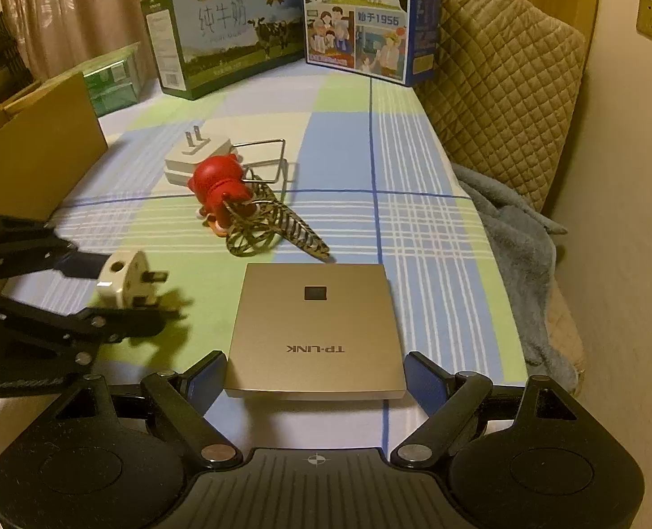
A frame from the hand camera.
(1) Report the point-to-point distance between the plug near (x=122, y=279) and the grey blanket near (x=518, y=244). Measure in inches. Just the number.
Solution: 24.2
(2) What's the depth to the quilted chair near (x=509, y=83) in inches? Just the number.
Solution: 20.7
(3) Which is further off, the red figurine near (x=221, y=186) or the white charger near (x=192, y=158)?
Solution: white charger
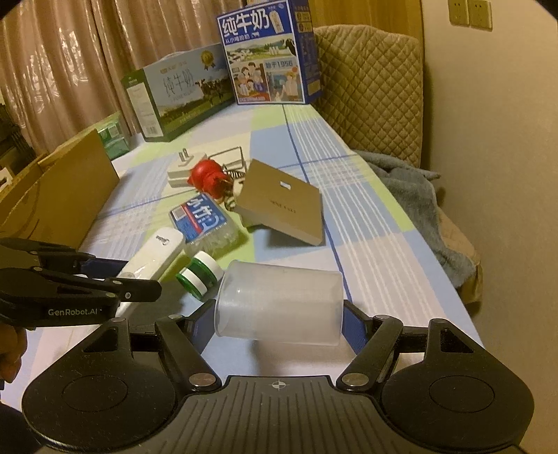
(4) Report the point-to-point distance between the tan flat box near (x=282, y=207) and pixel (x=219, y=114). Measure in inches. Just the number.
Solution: 20.7
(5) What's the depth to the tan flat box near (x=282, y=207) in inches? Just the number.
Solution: 10.0
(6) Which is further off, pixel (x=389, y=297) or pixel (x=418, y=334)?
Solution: pixel (x=389, y=297)
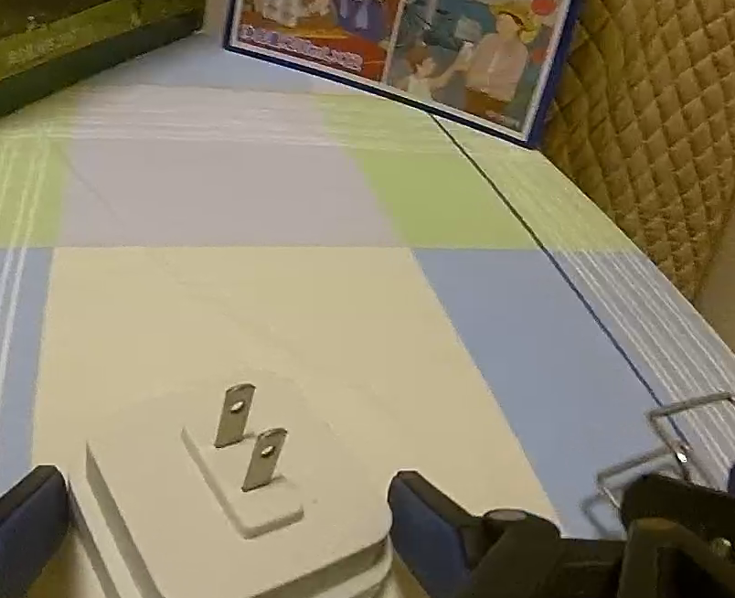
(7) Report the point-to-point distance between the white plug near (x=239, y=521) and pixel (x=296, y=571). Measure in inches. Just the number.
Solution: 0.6
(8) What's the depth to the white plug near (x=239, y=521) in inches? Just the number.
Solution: 4.9
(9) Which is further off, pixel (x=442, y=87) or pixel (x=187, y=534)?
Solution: pixel (x=442, y=87)
